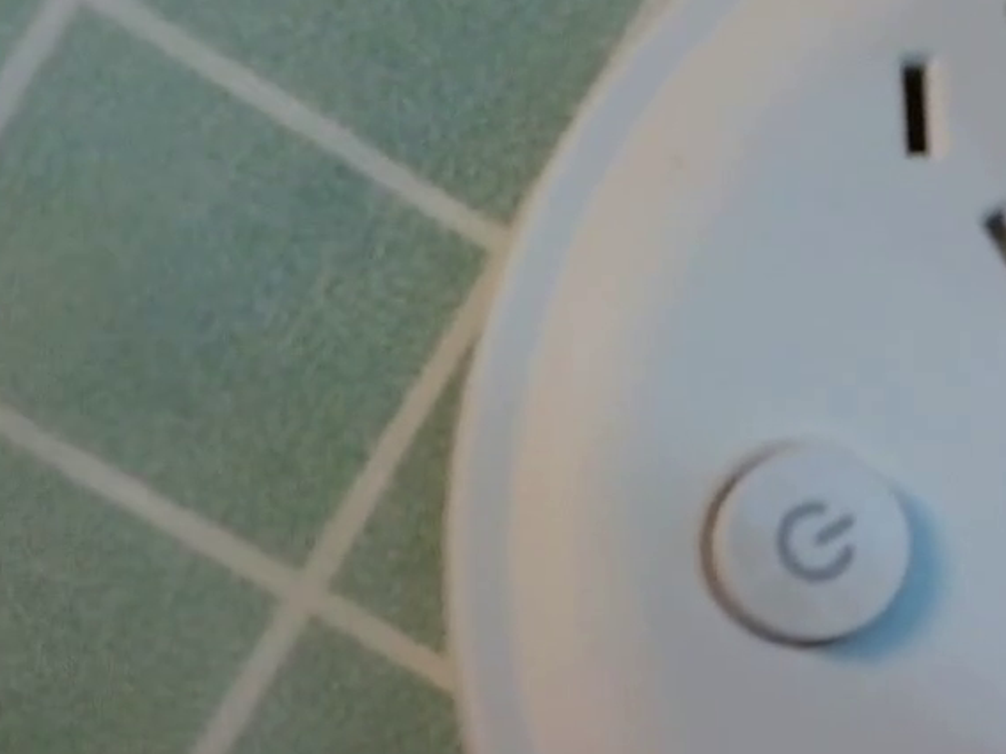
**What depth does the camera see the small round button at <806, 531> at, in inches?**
4.8 in

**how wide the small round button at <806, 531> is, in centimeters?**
1.5 cm

